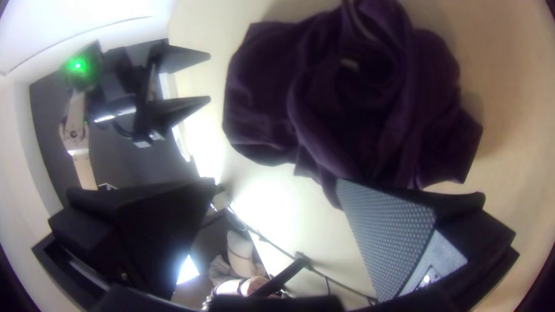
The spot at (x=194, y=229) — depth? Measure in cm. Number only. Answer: 8
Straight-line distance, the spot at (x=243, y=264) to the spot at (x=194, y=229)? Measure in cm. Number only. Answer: 224
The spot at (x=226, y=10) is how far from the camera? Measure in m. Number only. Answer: 0.32
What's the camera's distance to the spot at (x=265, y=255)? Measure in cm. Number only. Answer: 58
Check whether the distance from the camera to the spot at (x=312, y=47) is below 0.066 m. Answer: No
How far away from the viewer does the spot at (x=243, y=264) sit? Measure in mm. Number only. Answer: 1791
